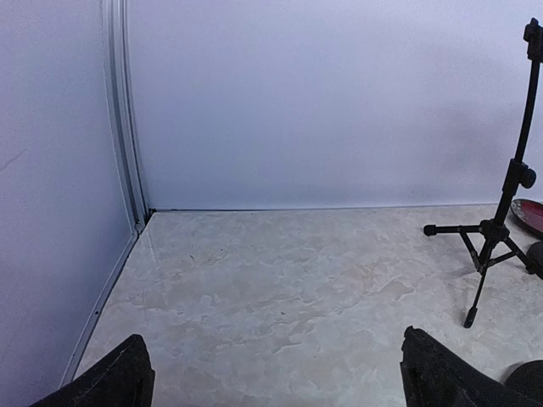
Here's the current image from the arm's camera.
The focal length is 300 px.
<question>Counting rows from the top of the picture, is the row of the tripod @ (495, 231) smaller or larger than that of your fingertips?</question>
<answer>The row number is smaller for the tripod @ (495, 231).</answer>
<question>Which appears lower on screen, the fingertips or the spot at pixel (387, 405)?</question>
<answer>The spot at pixel (387, 405) is lower in the photo.</answer>
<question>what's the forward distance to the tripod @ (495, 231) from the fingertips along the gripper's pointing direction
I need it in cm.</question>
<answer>18.1 cm ahead.</answer>
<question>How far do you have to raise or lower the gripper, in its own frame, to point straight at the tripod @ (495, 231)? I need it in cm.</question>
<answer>You'd move 6.8 cm down.</answer>
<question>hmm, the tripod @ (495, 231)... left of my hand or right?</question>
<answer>From what I can see, right.</answer>
